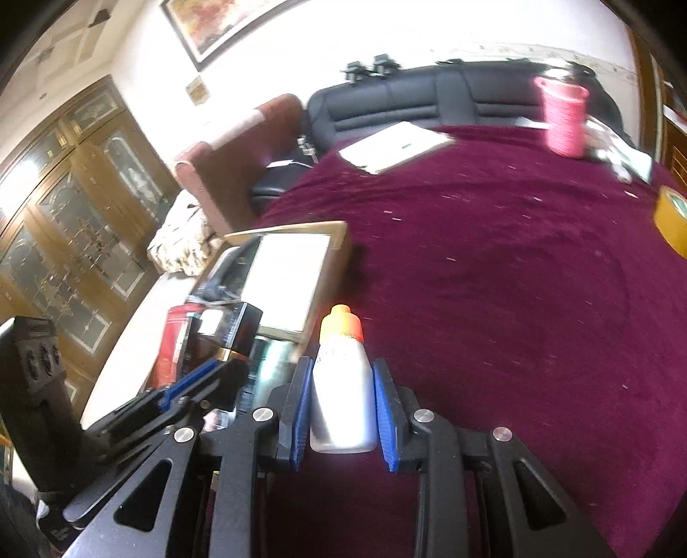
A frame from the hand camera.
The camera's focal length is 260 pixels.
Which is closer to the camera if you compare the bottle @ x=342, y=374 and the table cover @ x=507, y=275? bottle
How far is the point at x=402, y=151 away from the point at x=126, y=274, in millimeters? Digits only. 3084
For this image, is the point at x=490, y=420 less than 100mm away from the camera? no
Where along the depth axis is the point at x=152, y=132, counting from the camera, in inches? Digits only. 83.3
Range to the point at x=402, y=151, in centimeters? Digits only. 45.3
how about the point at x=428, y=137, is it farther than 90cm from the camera no
